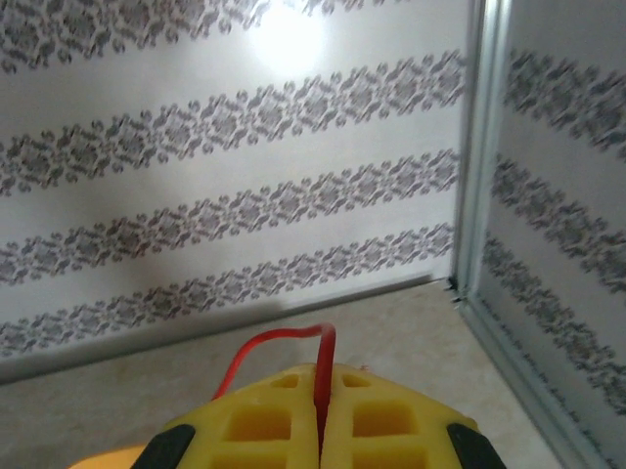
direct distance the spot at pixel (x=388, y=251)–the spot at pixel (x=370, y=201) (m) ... 0.107
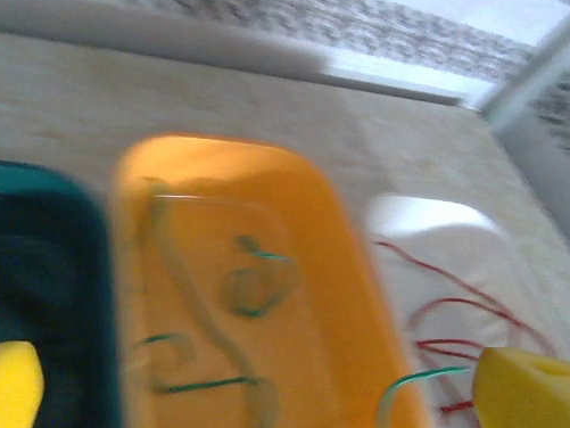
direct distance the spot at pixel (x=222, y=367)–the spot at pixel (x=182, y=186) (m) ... 0.136
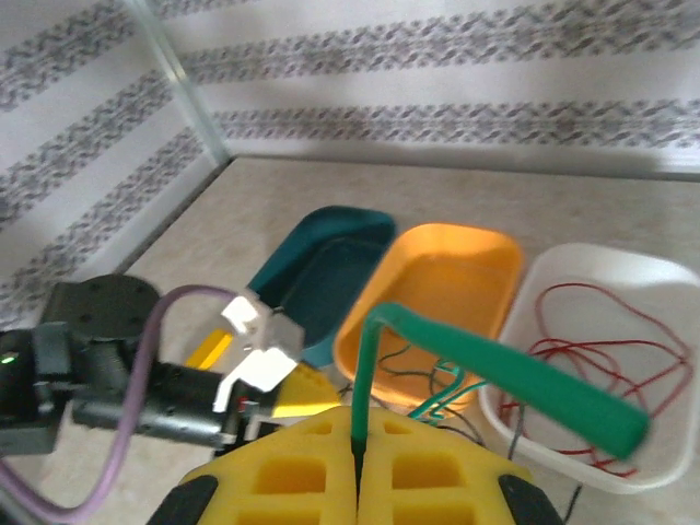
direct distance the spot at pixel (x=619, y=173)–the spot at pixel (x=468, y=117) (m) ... 0.242
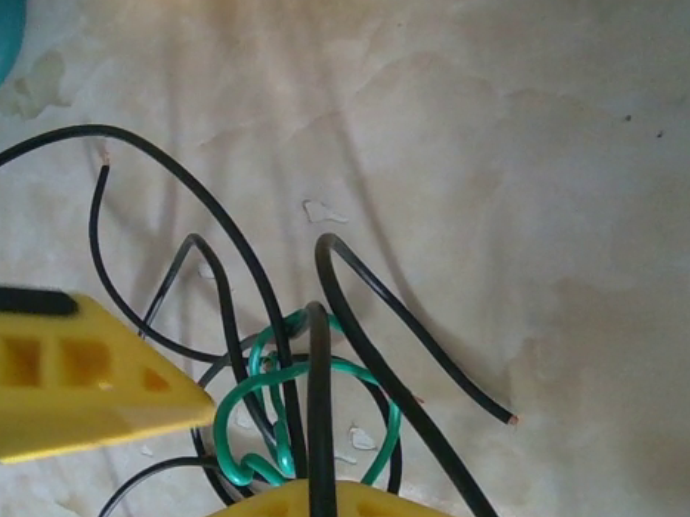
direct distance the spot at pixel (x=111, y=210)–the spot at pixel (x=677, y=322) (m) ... 0.201
